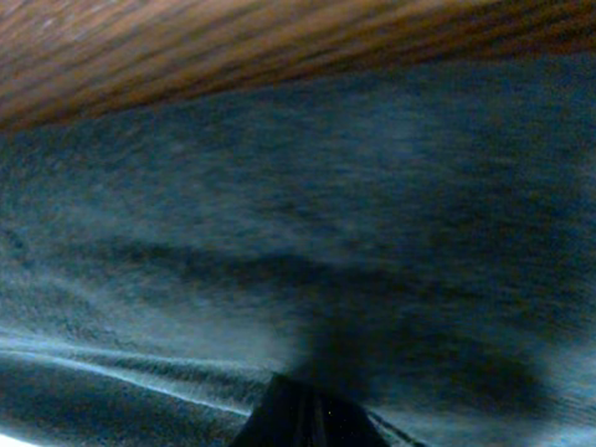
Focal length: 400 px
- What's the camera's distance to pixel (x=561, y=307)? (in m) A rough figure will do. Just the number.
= 0.06
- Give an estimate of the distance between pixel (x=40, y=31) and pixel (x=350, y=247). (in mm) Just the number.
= 60
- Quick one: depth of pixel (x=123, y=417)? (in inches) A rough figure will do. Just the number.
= 5
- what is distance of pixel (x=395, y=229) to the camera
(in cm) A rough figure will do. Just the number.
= 6
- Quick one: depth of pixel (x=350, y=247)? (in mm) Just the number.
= 66
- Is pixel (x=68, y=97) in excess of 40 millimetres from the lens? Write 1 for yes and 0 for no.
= 1
